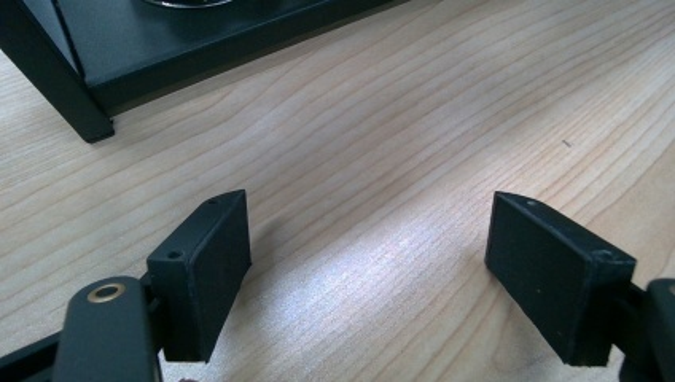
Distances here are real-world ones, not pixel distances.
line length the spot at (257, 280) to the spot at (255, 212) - 2.3 centimeters
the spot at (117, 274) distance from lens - 10.2 centimeters
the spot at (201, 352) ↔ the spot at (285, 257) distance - 4.5 centimeters
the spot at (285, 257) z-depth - 10.5 centimeters
